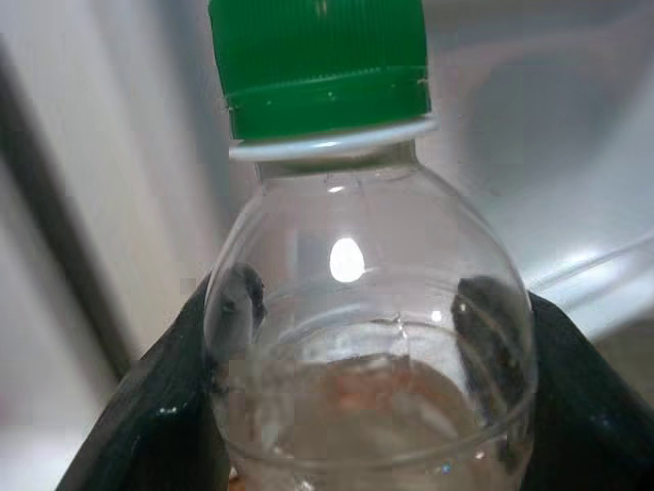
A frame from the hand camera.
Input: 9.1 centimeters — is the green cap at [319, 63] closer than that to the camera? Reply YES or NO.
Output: YES
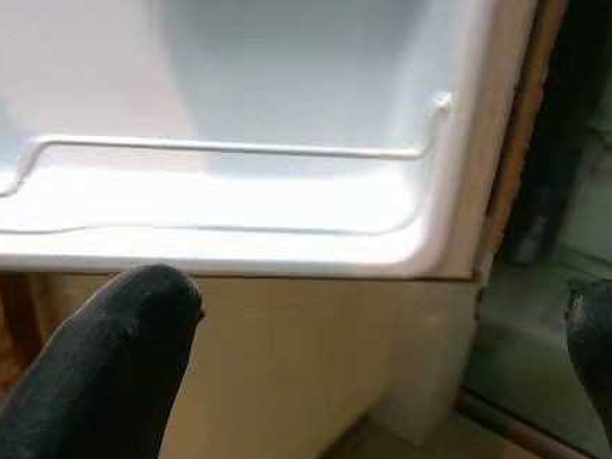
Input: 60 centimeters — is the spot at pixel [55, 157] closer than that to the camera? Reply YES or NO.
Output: YES
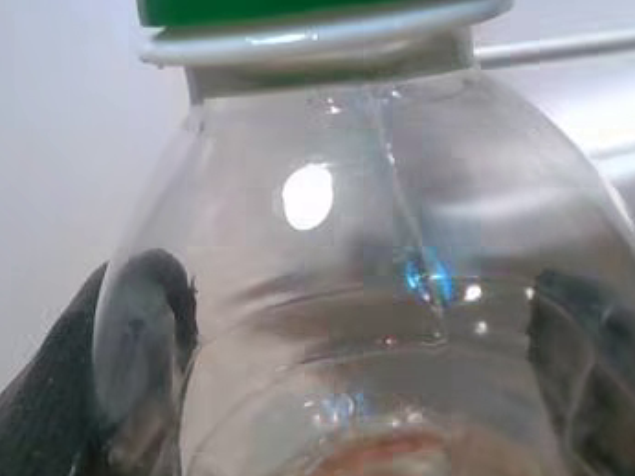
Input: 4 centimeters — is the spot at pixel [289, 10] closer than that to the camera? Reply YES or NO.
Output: NO
